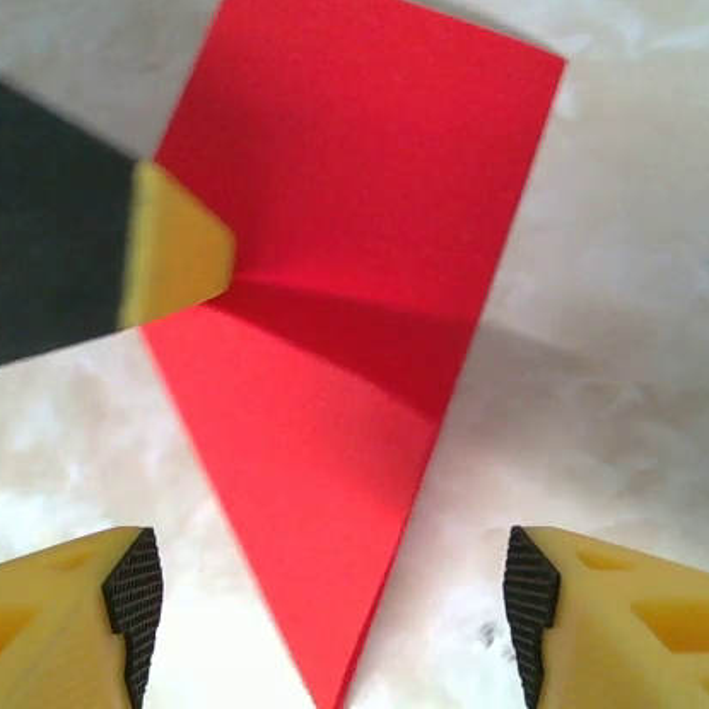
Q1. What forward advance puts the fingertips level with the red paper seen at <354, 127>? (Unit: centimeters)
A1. 14.2 cm

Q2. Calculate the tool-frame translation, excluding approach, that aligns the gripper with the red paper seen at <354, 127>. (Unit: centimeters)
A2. right: 0.7 cm, up: 3.2 cm

